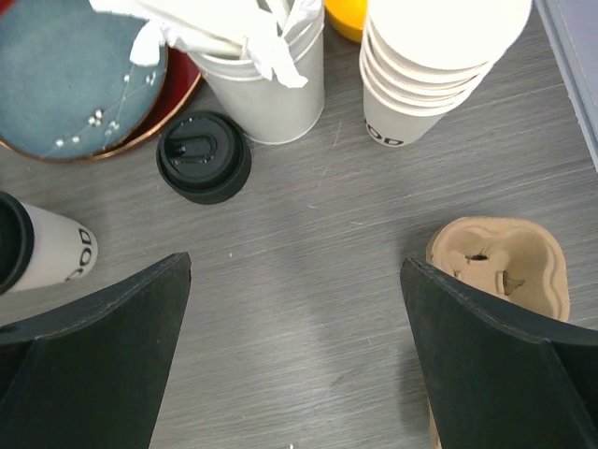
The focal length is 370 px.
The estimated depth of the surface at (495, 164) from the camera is 36.2 centimetres.
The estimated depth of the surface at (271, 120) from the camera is 32.5 centimetres.
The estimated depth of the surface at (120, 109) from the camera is 38.4 centimetres.
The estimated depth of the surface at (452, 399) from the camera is 10.2 centimetres.
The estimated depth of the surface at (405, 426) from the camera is 33.7 centimetres.
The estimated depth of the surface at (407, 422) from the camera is 33.8 centimetres.
